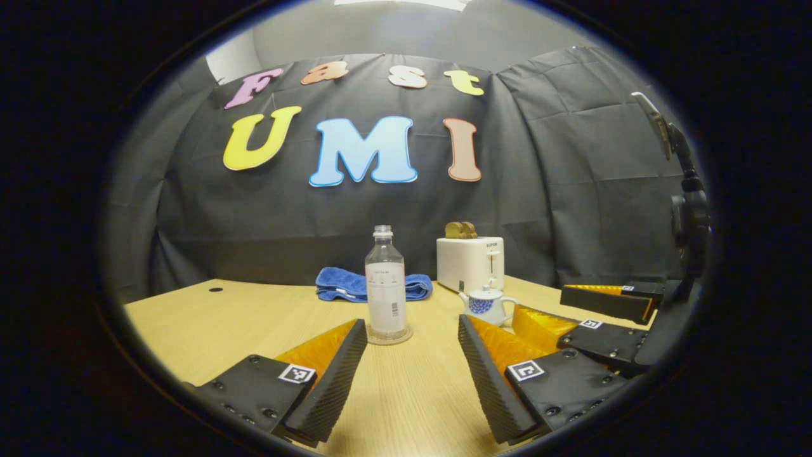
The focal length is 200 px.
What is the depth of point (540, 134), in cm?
60.6
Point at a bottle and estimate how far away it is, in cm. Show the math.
Position in the image: (384, 268)
Endpoints: (367, 283), (404, 281)
Apparent span = sqrt((404 - 367)^2 + (283 - 281)^2) = 37 px
True span ≈ 5.4 cm
Distance = focal length * true span / apparent span = 200 * 5.4 / 37 = 29.2 cm
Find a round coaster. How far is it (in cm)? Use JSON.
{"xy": [373, 340], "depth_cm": 27.8}
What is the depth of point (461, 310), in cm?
40.8
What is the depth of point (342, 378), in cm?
7.5
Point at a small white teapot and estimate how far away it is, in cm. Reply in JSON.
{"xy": [483, 303], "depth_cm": 29.7}
